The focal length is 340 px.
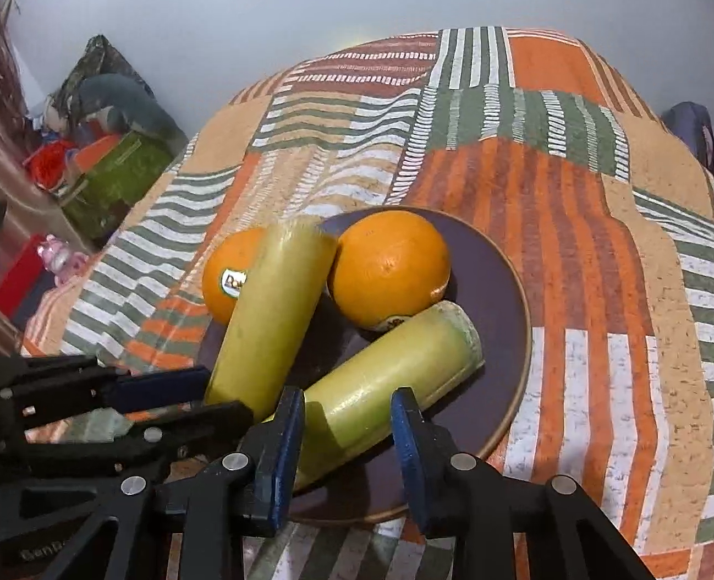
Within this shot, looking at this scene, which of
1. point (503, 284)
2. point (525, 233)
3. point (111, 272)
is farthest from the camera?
point (111, 272)

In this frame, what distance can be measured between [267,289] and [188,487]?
95 millimetres

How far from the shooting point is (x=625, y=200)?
0.716ft

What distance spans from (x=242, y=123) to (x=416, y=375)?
415 mm

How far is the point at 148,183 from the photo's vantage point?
127.5cm

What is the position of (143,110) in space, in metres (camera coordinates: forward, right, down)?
(1.118, -0.909, -0.805)

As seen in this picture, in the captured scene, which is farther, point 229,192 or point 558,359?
point 229,192

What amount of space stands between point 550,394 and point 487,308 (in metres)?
0.05

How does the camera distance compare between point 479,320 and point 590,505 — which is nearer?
point 590,505

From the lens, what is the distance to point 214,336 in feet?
0.70

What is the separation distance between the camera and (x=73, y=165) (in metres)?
0.95

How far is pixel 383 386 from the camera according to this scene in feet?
0.41

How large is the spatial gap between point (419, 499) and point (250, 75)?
1439 mm

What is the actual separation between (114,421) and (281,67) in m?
1.29

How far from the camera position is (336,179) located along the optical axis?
11.36 inches

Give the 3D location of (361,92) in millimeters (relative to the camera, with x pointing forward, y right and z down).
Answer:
(371, 8, -244)

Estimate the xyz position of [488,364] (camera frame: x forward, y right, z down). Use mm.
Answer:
(141, 59, 32)

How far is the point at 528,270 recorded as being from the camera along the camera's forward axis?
17.8 cm

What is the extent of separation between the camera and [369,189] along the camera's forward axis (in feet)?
0.91

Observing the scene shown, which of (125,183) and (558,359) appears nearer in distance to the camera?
(558,359)

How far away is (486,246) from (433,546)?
0.15m

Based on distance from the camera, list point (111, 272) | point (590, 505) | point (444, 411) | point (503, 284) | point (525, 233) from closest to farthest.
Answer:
point (590, 505) < point (444, 411) < point (503, 284) < point (525, 233) < point (111, 272)

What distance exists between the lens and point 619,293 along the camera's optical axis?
14.7 centimetres
